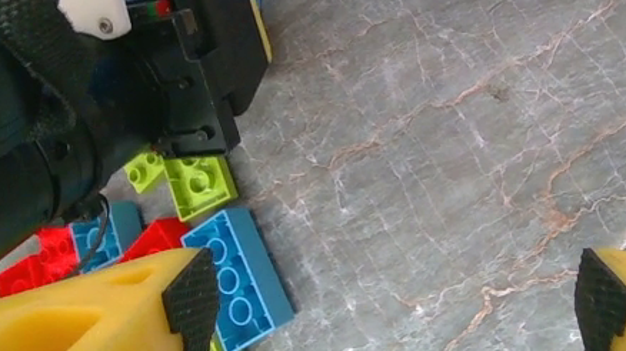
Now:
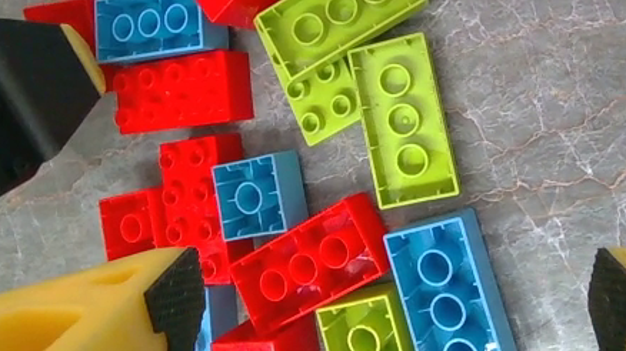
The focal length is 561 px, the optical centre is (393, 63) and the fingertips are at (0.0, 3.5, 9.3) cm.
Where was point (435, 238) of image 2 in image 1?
[218, 232]
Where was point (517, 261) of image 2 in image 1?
[283, 238]
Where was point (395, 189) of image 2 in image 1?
[192, 206]
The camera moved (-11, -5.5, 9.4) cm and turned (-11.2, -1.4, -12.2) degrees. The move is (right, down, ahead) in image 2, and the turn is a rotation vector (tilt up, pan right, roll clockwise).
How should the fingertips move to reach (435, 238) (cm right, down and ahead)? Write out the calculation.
Match in image 1: (218, 232)
Lens distortion: small
With the camera's turn undone = (218, 232) rotated by (11.2, 1.4, 12.2) degrees = (219, 80)
Parallax in x = 219 − 435 = -216 px
Pixels from centre = 219 − 393 = -174 px
Depth = (focal length × move right − pixels from centre × move ahead) ÷ parallax = (561 × (-11) − (-174) × 9.4) ÷ (-216) = (-6171 − (-1635.6)) ÷ (-216) = -4535.4 ÷ (-216) = 21.0 cm
Right of the camera = (x − centre x) × depth ÷ focal length = (435 − 393) × 21.0 ÷ 561 = 1.6 cm
Down from the camera = (y − centre y) × depth ÷ focal length = (238 − 63) × 21.0 ÷ 561 = 6.6 cm
From the fingertips = (right, down, depth) − fingertips = (1.6, 6.6, 21.0) − (0.0, 3.5, 9.3) = (1.6, 3.1, 11.7) cm
Between the fingers? no
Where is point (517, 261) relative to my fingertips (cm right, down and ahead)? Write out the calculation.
Match in image 1: (283, 238)
Lens distortion: small
With the camera's turn undone = (283, 238) rotated by (11.2, 1.4, 12.2) degrees = (279, 99)
Parallax in x = 279 − 517 = -238 px
Pixels from centre = 279 − 393 = -114 px
Depth = (focal length × move right − pixels from centre × move ahead) ÷ parallax = (561 × (-11) − (-114) × 9.4) ÷ (-238) = (-6171 − (-1071.6)) ÷ (-238) = -5099.4 ÷ (-238) = 21.4 cm
Right of the camera = (x − centre x) × depth ÷ focal length = (517 − 393) × 21.4 ÷ 561 = 4.7 cm
Down from the camera = (y − centre y) × depth ÷ focal length = (261 − 63) × 21.4 ÷ 561 = 7.6 cm
From the fingertips = (right, down, depth) − fingertips = (4.7, 7.6, 21.4) − (0.0, 3.5, 9.3) = (4.7, 4.1, 12.1) cm
Between the fingers? no
